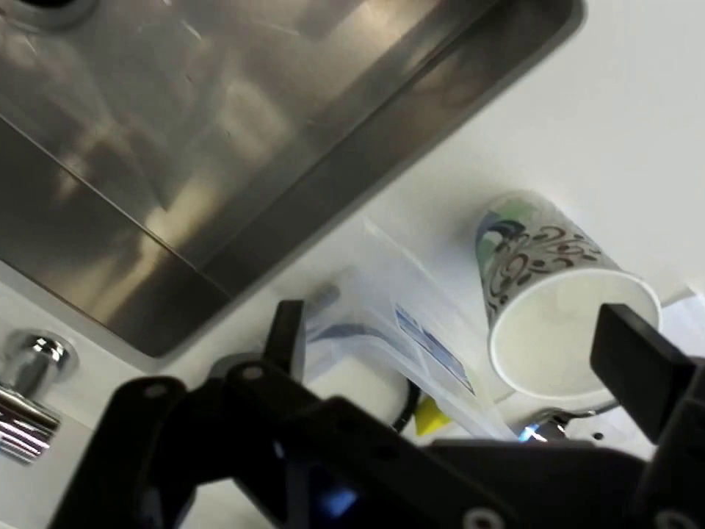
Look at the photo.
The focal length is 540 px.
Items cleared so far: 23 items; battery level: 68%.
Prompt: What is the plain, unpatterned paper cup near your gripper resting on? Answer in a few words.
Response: The paper cup is patterned, not plain.

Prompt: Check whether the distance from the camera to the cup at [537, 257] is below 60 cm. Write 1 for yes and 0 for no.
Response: 1

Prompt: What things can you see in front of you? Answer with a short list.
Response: Sink, faucet, patterned paper cup, clear plastic container, metal utensil

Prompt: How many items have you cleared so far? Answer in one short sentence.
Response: I have cleared 23 items so far.

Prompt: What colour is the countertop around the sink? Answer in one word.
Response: White

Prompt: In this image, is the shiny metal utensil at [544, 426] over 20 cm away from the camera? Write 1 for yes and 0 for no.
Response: 1

